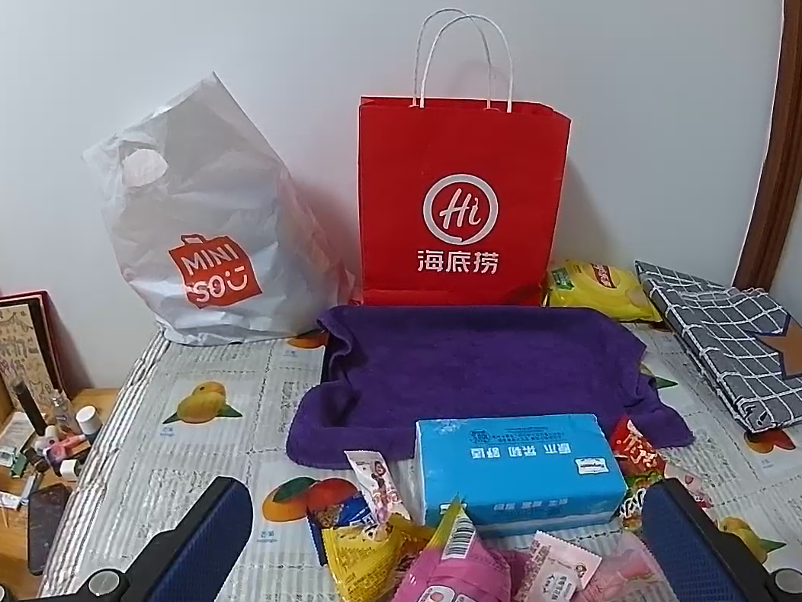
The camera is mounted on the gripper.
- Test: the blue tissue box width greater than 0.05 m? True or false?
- true
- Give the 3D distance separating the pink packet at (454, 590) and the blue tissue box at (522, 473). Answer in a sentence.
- Measured point to point, the pink packet at (454, 590) and the blue tissue box at (522, 473) are 0.109 m apart.
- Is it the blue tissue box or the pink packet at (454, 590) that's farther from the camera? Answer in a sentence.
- Between the pink packet at (454, 590) and the blue tissue box, the one that lies farther from the camera is the blue tissue box.
